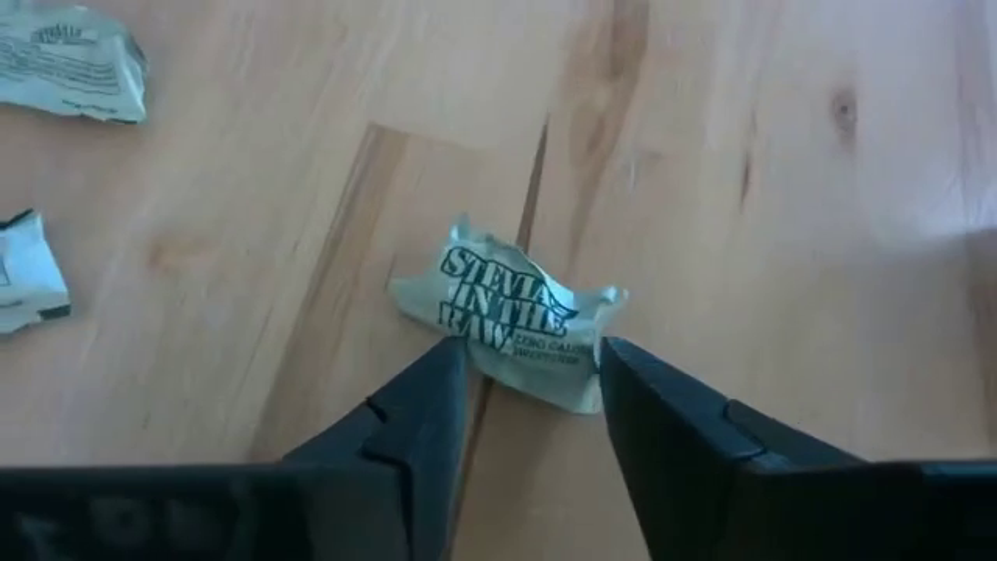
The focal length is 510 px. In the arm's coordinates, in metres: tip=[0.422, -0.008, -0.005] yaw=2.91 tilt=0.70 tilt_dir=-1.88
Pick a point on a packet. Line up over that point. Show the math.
Packet: at (538, 366)
Where the gripper would land: (544, 365)
Error right in the image: about -0.002 m
Error up in the image: about 0.000 m
Image right, in the arm's axes = (cos(yaw), sin(yaw)) = (cos(2.91), sin(2.91)) = (-0.973, 0.230)
Image up, in the arm's axes = (-sin(yaw), cos(yaw)) = (-0.230, -0.973)
Move = error right * image right + error up * image up = -0.002 * (-0.973, 0.230) + 0.000 * (-0.230, -0.973) = (0.002, 0.000) m
New position = tip + move = (0.422, -0.008) + (0.002, 0.000) = (0.424, -0.008) m
Distance to move = sqrt(0.002^2 + 0.000^2) = 0.002 m
Lined up already (within 0.02 m)? 0.002 < 0.02, so yes
